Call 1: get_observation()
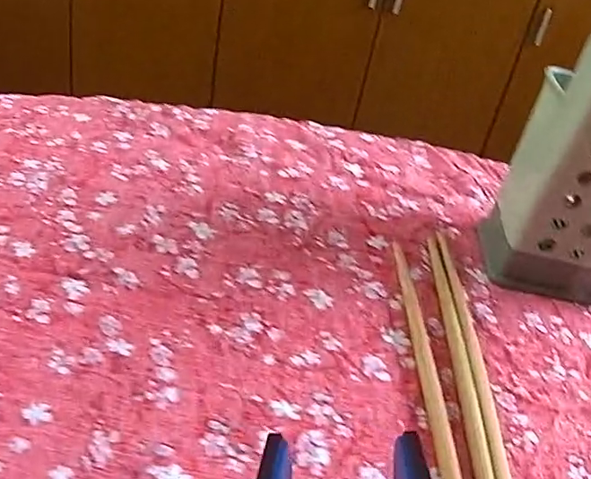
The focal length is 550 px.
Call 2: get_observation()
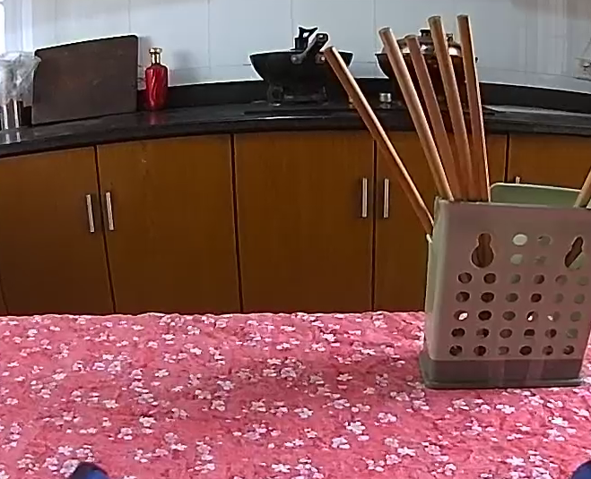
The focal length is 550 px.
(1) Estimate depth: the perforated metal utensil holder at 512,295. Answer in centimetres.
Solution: 36.9
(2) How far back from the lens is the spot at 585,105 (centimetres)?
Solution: 197.6
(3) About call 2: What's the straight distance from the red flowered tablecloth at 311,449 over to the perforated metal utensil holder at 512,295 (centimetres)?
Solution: 17.8
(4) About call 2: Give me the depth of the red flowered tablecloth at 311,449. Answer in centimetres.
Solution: 32.7
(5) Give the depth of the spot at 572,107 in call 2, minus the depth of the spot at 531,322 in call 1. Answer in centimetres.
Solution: 172.3
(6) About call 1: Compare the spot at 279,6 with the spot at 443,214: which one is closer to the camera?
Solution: spot at 443,214
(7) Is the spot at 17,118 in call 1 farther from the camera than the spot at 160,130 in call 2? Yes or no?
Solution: No.
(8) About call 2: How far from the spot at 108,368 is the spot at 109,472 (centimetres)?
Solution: 14.0
